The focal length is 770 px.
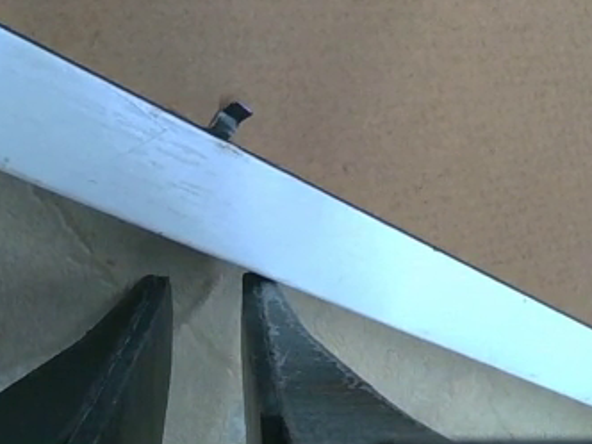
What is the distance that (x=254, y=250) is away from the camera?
146 millimetres

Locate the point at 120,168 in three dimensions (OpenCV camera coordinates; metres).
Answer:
(-0.029, -0.009, 0.126)

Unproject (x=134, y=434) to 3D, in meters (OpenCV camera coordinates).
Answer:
(-0.020, 0.025, 0.093)

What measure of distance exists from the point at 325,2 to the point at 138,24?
0.035m

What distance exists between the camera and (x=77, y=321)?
145mm

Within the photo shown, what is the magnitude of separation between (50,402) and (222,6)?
2.83 inches

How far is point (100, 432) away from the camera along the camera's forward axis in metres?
0.075

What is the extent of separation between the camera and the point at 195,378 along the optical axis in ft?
0.537

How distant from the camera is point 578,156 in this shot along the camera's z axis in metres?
0.183

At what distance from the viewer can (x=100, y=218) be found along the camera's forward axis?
14.0 centimetres

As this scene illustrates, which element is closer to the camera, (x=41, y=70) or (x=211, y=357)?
(x=41, y=70)

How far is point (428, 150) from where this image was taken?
0.524 ft

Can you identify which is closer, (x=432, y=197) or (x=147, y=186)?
(x=147, y=186)

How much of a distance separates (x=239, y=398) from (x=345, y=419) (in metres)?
0.095

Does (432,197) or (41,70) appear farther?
(432,197)

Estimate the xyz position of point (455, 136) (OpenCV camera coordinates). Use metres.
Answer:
(0.033, -0.018, 0.162)

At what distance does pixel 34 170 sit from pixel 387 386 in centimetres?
11.0

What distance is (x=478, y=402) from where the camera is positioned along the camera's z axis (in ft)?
0.707

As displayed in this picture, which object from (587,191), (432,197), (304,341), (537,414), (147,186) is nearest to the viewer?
(304,341)

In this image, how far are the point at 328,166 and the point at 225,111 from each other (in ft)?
0.083

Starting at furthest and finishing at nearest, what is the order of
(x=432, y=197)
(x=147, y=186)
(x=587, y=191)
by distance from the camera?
(x=587, y=191)
(x=432, y=197)
(x=147, y=186)

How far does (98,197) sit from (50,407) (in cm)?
5.1

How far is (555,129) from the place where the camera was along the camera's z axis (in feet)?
0.578
